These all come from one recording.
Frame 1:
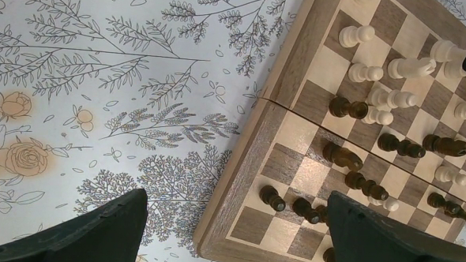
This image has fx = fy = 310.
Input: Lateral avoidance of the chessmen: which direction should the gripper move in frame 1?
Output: Left.
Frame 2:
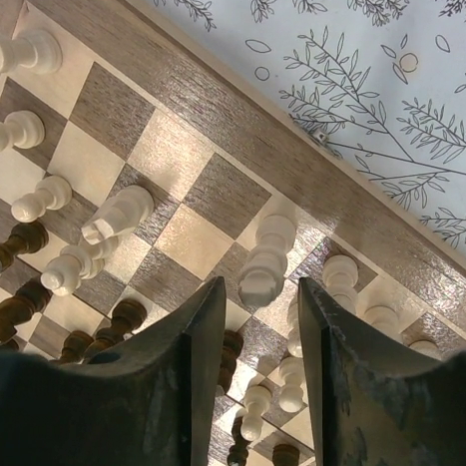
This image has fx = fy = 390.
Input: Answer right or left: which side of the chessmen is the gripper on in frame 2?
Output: Right.
